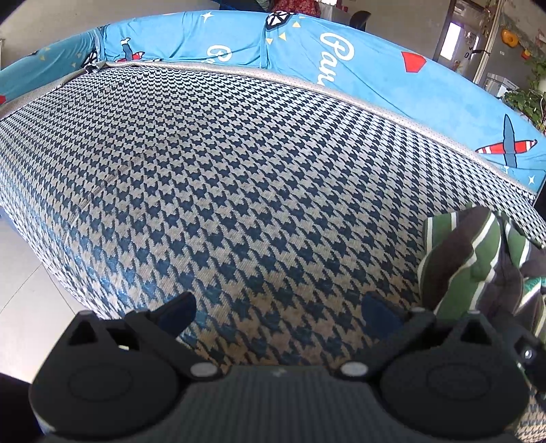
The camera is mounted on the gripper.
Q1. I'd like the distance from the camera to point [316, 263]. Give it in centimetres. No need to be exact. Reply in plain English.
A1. Maybe 21 centimeters.

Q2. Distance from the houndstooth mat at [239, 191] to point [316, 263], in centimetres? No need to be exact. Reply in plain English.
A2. ~11 centimeters

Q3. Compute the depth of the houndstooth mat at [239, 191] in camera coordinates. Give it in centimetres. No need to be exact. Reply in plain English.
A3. It's roughly 26 centimeters from the lens.

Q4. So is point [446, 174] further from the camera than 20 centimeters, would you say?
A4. yes

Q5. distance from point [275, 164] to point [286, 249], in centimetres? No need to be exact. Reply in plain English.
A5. My estimate is 13 centimeters.

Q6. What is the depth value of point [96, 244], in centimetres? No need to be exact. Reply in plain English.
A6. Approximately 20 centimeters.

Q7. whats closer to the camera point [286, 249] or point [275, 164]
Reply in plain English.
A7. Going with point [286, 249].

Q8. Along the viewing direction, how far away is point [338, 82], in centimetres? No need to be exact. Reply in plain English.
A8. Around 48 centimeters.

